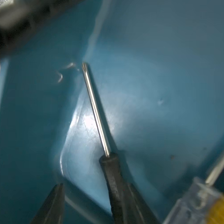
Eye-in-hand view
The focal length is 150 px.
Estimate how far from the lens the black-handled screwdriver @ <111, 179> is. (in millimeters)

Approximately 120 mm.

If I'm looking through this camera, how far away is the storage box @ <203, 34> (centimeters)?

It's roughly 10.6 cm from the lens.

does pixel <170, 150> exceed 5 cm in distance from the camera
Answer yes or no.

Yes

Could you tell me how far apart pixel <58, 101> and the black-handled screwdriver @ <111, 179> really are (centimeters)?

Straight line: 7.1 cm.

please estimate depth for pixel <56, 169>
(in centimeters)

Estimated at 13.6 cm.

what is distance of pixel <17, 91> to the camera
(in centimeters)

The camera is 7.8 cm from pixel <17, 91>.

